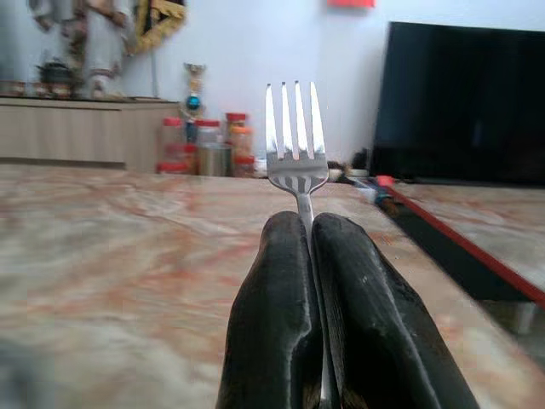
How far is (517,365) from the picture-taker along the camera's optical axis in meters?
0.273

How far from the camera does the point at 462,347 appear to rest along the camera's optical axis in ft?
0.958

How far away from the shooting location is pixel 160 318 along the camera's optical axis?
1.003 feet

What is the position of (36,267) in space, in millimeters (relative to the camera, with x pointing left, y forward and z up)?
(261, 382, -76)

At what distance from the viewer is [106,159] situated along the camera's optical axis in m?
0.985

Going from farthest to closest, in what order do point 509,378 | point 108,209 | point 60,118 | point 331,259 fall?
1. point 60,118
2. point 108,209
3. point 509,378
4. point 331,259

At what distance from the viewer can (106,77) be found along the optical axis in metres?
1.239

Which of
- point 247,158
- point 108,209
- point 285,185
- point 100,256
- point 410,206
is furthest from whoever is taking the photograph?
point 247,158

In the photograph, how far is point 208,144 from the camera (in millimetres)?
1295

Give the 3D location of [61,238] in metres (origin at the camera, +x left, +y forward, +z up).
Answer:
(0.280, 0.459, -0.052)

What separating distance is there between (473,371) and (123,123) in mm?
958

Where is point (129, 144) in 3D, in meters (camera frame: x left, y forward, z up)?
(0.410, 1.001, 0.162)

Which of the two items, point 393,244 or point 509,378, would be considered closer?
point 509,378

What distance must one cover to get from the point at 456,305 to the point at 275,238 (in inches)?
13.96

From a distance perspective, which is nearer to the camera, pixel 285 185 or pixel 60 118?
pixel 285 185

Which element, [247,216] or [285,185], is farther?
[247,216]

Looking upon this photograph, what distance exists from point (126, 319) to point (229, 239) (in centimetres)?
20.3

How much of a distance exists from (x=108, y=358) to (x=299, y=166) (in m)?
0.224

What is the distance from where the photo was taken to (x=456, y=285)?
1.302ft

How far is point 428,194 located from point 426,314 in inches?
33.93

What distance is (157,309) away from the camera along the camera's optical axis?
31.8cm

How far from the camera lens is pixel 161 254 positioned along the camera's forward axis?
16.93 inches
